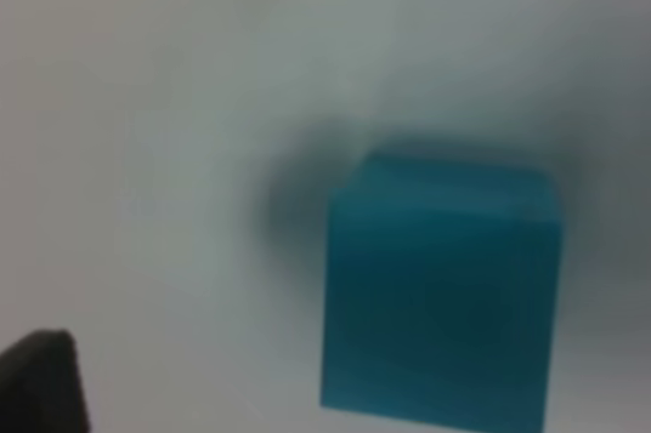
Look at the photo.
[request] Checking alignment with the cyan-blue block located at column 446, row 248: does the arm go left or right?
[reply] right
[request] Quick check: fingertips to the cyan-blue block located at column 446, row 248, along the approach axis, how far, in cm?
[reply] around 1.1 centimeters
